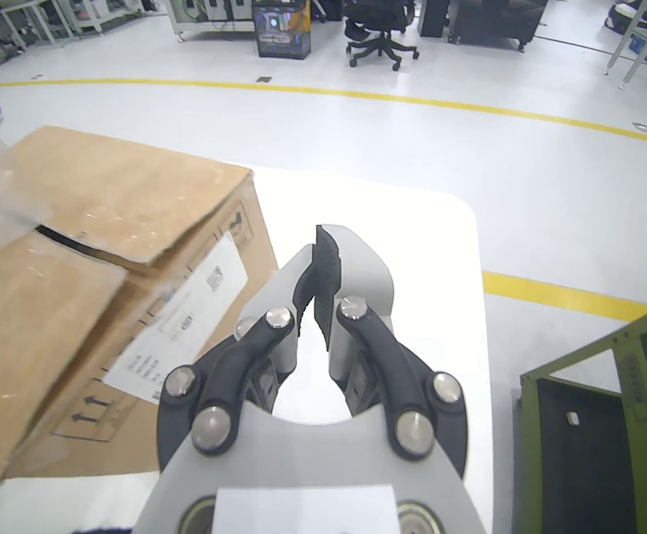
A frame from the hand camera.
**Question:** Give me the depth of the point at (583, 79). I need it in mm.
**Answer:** approx. 2002mm

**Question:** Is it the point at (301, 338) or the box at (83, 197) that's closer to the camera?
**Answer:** the box at (83, 197)

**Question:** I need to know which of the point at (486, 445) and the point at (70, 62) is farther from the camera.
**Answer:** the point at (70, 62)

